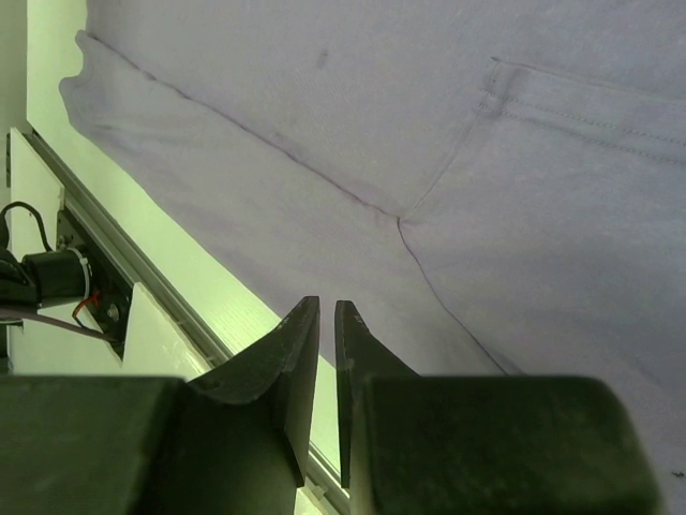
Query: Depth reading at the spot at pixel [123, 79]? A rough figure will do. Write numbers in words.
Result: forty centimetres
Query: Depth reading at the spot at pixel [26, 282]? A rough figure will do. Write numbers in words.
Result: forty-five centimetres
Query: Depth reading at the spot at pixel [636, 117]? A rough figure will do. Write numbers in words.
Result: sixteen centimetres
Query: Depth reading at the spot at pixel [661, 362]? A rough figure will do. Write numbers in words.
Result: sixteen centimetres
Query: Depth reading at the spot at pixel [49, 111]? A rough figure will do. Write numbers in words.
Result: fifty-four centimetres
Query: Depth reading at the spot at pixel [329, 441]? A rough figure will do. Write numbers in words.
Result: thirty centimetres
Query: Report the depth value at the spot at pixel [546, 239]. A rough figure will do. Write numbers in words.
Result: eighteen centimetres
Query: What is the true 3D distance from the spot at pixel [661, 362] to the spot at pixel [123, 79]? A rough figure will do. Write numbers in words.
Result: forty-six centimetres
